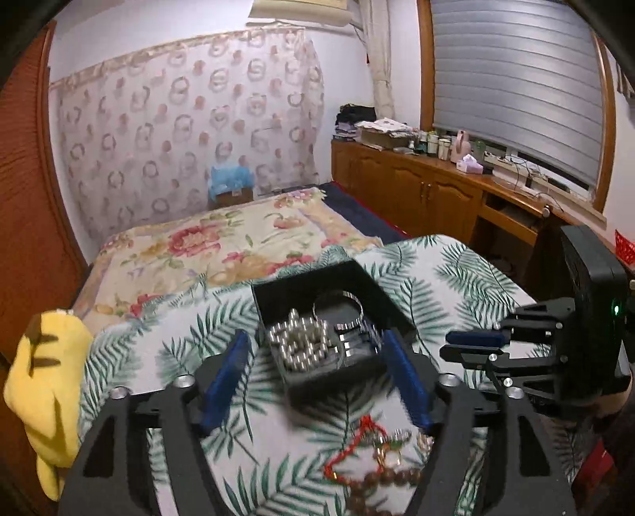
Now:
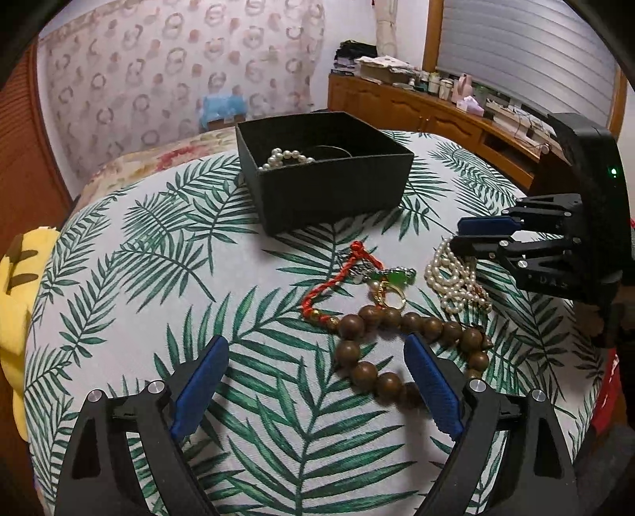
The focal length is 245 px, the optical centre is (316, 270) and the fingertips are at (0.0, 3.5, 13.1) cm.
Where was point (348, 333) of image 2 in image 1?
[357, 491]
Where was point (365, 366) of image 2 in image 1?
[368, 508]
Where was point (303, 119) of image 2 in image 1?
[316, 273]
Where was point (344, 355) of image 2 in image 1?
[354, 505]
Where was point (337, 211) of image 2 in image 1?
[349, 380]
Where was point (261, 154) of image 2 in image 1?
[278, 310]
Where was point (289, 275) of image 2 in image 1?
[313, 444]
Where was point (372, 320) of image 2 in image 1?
[374, 481]
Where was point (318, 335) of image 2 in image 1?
[336, 487]
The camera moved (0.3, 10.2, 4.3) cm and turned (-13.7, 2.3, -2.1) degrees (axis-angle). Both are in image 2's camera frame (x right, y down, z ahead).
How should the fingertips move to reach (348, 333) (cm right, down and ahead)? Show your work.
In image 1: (357, 491)
Lens distortion: too large to triangulate
Estimated depth: about 12.1 cm
Right of the camera = (x - centre x) * depth / focal length = (348 - 316) * 12.1 / 245 = 1.6 cm
Down from the camera = (y - centre y) * depth / focal length = (333 - 270) * 12.1 / 245 = 3.1 cm
Offset = (right, down, depth) - fingertips = (1.6, 3.1, 12.1) - (0.0, 3.5, 13.1) = (1.6, -0.4, -1.0) cm
Is that point where the fingertips would close? yes
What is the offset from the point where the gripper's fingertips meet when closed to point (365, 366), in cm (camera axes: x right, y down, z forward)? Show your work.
In image 1: (368, 508)
Lens distortion: too large to triangulate
Estimated depth: about 11.4 cm
Right of the camera: about 2.4 cm
Down from the camera: about 4.8 cm
Offset = (right, down, depth) - fingertips = (2.4, 4.8, 11.4) - (0.0, 3.5, 13.1) = (2.4, 1.3, -1.7) cm
Is that point where the fingertips would close? maybe
